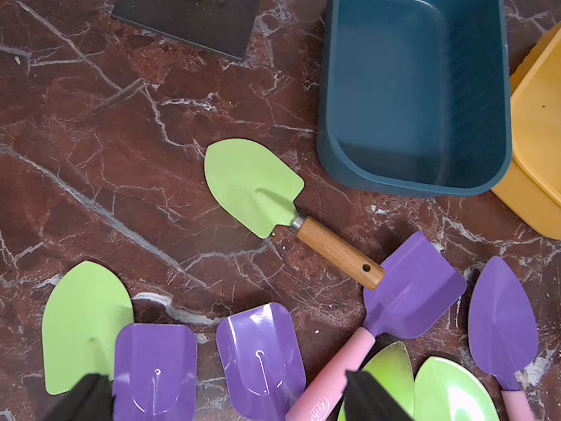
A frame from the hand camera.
**Question:** From the camera, how far is the dark base plate at column 188, row 14? No need to be exact.
**Answer:** 348 mm

**Question:** What depth does the camera see the spot at pixel column 500, row 115 at? No need to be exact.
**Answer:** 341 mm

**Question:** What's the range from the camera to the lone green shovel at column 253, row 189? No need to be exact.
**Answer:** 335 mm

**Question:** What depth would a depth sensor at the camera report for the spot at pixel column 442, row 139? No need to be exact.
**Answer:** 394 mm

**Question:** Depth to the spot at pixel column 409, row 155, please. No need to be exact.
**Answer:** 383 mm

**Question:** distance from camera to the spot at pixel column 79, row 24? No need to be exact.
**Answer:** 320 mm

